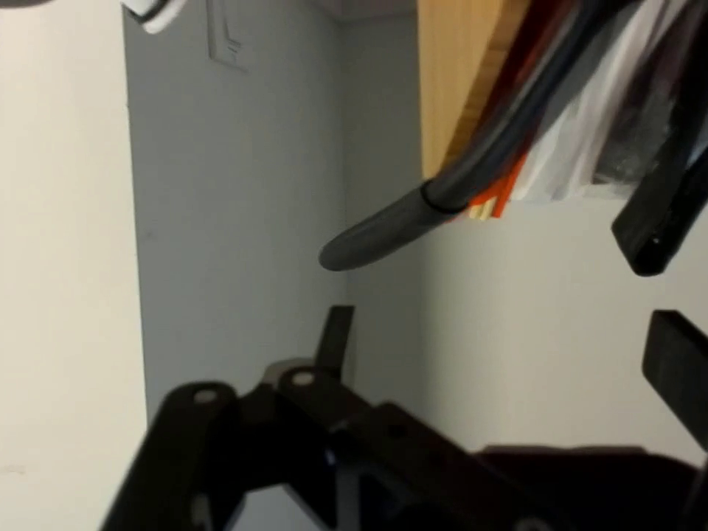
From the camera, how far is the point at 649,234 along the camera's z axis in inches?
9.45

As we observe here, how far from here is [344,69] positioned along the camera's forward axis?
2.955 ft

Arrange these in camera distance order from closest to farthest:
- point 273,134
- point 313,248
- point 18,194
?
point 18,194
point 273,134
point 313,248

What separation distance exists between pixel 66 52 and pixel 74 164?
105mm

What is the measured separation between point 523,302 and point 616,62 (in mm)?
649

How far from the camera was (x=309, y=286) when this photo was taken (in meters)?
0.82

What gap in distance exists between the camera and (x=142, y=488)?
0.09 m

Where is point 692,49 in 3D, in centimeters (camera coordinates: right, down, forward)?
(13.1, -8.3, 20.0)

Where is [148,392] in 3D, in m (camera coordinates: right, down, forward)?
(-0.200, 0.125, 0.548)

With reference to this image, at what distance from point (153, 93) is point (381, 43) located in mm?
452

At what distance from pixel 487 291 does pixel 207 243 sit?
1.429 ft

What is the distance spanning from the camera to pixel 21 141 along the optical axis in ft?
1.88

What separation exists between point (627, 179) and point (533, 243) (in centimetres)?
57.9

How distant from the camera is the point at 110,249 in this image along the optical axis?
0.54m

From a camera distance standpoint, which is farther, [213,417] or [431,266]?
[431,266]

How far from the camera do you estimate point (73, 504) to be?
1.934 ft

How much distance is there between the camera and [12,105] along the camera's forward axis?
57.3 cm

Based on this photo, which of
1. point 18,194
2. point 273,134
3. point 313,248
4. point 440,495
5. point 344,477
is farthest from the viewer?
point 313,248

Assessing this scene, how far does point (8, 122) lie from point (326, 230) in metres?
0.43

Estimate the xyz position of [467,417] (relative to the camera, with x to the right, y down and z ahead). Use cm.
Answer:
(18.4, 24.5, 85.6)

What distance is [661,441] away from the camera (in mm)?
758

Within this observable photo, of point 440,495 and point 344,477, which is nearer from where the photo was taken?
point 440,495
